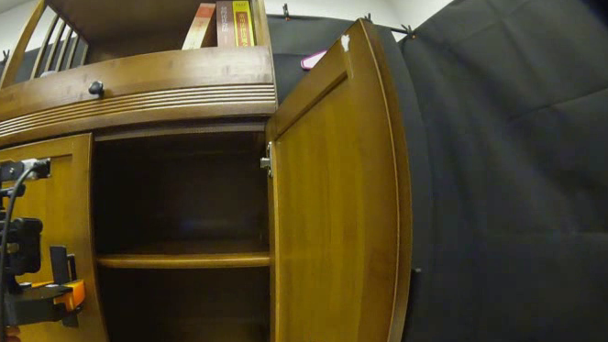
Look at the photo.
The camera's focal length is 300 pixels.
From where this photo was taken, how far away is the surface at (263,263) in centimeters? 42.6
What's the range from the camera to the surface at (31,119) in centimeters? 34.9
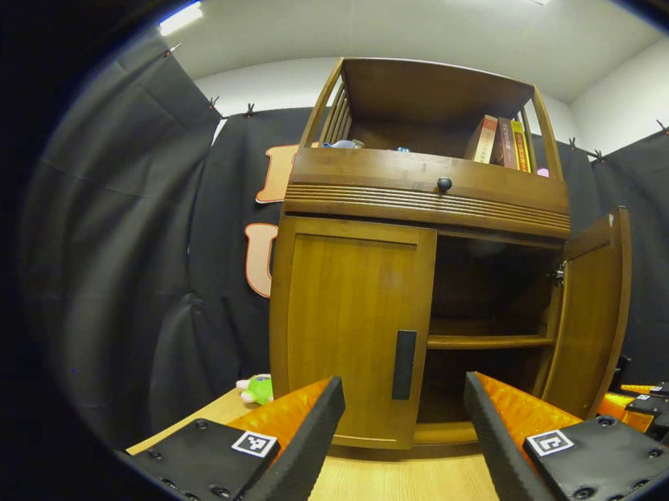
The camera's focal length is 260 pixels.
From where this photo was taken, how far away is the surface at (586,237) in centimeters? 28.3
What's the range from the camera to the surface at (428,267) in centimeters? 41.8
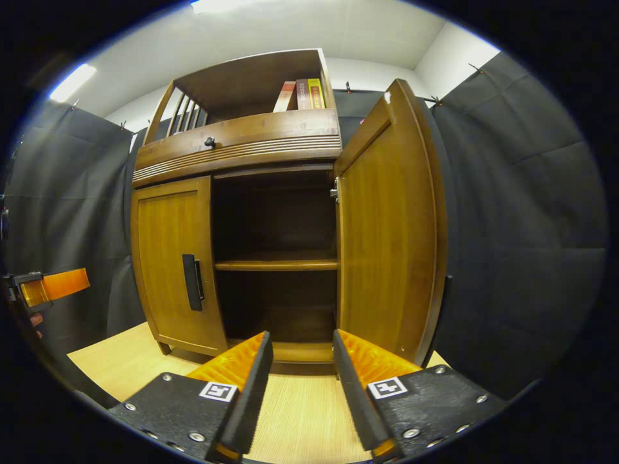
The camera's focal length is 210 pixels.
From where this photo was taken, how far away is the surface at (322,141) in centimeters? 39.7
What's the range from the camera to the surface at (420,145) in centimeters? 11.8
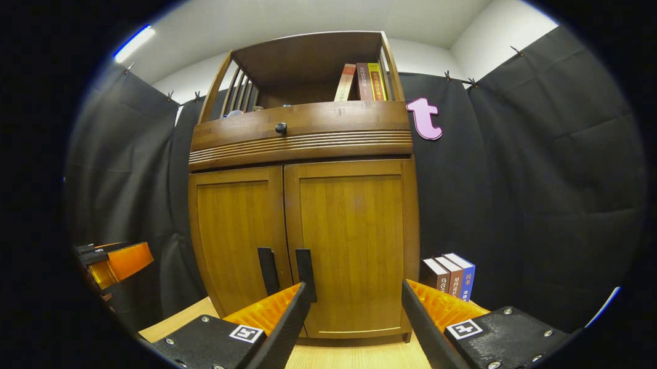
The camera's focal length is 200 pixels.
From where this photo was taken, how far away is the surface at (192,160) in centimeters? 43.9
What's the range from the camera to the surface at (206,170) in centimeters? 44.0
